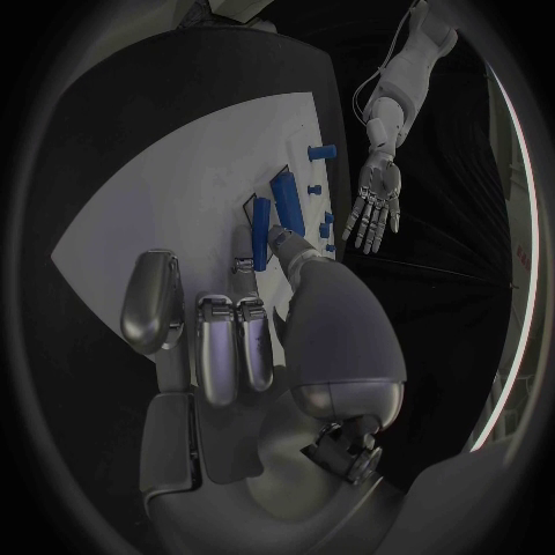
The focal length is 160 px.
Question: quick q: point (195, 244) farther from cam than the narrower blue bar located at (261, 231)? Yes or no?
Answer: No.

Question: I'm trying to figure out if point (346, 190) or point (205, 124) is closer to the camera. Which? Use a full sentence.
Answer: Of point (346, 190) and point (205, 124), the lower depth value goes to point (205, 124).

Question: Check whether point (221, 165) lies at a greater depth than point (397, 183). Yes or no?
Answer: No.

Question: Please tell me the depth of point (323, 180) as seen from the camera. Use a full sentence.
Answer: The estimated depth of point (323, 180) from the camera is 11.1 inches.

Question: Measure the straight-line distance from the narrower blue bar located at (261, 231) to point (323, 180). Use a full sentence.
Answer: distance from the narrower blue bar located at (261, 231) to point (323, 180) is roughly 8.9 inches

